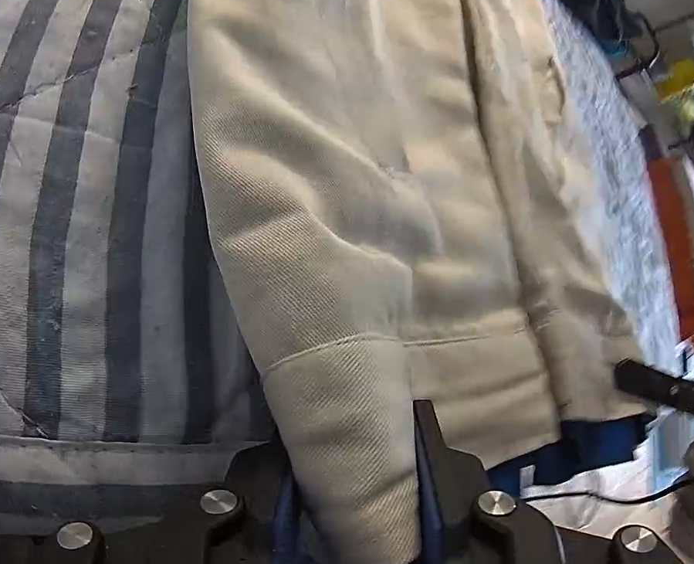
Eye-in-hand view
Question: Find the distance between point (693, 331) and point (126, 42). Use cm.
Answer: Roughly 207.3 cm.

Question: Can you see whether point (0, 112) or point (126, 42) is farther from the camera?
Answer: Point (126, 42).

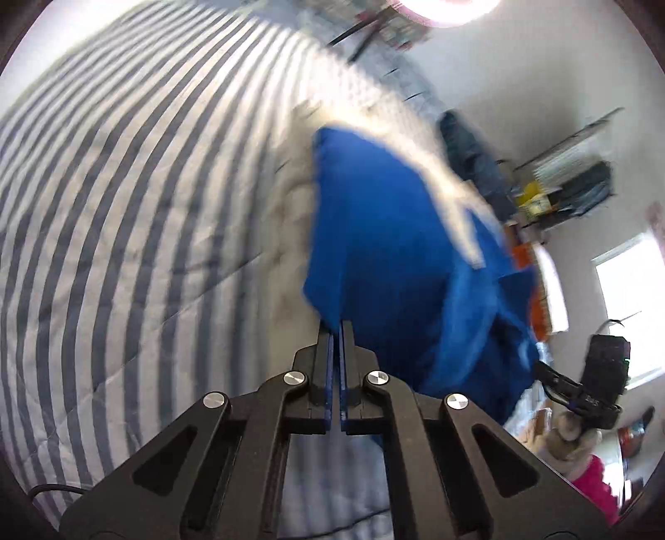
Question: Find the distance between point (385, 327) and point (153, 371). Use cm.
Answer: Roughly 12.7 cm.

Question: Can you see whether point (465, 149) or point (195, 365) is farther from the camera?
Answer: Point (465, 149).

